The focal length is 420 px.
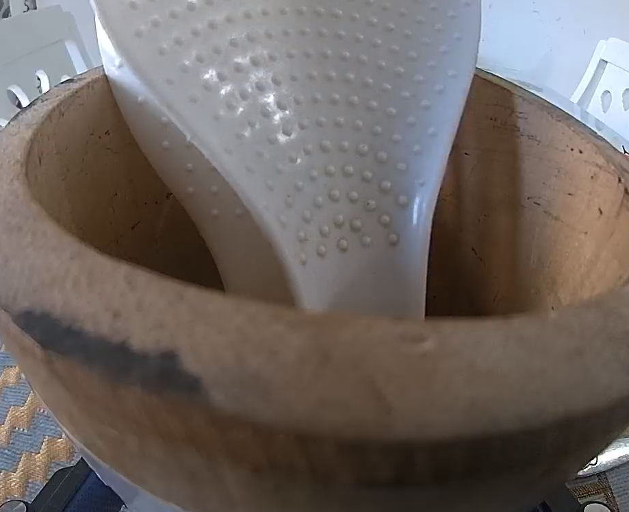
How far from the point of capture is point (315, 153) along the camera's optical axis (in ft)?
0.21

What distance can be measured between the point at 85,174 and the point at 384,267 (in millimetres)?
57

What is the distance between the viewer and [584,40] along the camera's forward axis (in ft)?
2.65

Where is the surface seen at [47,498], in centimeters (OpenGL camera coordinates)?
(-5.6, -4.9, -6.4)

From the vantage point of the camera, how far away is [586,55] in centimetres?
82.8

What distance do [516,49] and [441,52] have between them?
102.3cm

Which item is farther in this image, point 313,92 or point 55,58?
point 55,58

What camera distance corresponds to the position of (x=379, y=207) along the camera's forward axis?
70 millimetres

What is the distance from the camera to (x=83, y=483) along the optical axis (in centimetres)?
7.1

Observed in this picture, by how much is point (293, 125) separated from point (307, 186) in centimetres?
1.0

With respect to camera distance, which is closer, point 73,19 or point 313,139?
point 313,139

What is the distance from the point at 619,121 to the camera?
645 millimetres

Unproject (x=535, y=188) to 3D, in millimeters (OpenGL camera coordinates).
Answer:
(42, 14, -72)

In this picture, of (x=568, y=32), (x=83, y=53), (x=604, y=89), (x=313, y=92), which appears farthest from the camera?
(x=568, y=32)

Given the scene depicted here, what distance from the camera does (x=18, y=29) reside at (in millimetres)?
404

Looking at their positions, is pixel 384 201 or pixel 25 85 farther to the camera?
pixel 25 85

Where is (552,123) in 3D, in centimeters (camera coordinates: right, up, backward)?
(4.3, 2.5, -6.5)

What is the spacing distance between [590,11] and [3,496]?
1.26m

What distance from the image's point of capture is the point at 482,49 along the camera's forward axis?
85.3cm

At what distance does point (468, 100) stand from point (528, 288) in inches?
1.60

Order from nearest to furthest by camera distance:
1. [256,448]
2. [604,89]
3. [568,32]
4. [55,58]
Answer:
[256,448] < [55,58] < [604,89] < [568,32]

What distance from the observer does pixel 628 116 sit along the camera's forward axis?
61.9 centimetres

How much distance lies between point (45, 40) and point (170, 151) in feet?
2.06
